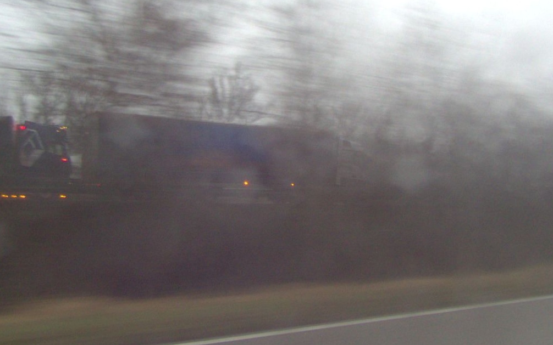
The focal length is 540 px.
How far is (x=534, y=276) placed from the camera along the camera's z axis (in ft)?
34.5

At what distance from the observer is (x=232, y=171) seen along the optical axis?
11.5 meters

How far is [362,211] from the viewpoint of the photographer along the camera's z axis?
13.0 meters

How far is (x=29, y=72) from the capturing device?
1273cm

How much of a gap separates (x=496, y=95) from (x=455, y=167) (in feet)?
7.14

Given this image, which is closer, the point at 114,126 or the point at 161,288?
the point at 161,288

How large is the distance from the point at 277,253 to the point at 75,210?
423cm

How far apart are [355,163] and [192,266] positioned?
4447 mm

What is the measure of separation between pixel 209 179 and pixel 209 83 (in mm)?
1882

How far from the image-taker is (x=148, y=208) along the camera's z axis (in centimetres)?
1138

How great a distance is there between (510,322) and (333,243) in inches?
231

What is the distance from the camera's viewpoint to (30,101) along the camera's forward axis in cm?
1320

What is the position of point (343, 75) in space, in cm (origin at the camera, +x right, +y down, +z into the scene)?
(155, -219, 1299)

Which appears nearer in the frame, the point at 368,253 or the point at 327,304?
the point at 327,304

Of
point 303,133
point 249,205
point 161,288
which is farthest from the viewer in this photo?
point 249,205

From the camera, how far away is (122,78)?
10292 millimetres

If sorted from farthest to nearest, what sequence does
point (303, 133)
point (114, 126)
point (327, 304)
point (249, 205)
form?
point (249, 205)
point (303, 133)
point (114, 126)
point (327, 304)

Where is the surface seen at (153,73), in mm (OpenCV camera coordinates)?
(-2429, -1868, 10553)

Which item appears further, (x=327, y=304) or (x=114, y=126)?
(x=114, y=126)

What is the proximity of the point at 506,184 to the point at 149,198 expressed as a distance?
10149mm

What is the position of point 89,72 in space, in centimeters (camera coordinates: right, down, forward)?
(-365, -188, 1044)

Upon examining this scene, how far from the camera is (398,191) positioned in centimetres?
1367

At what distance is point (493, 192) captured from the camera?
16116mm
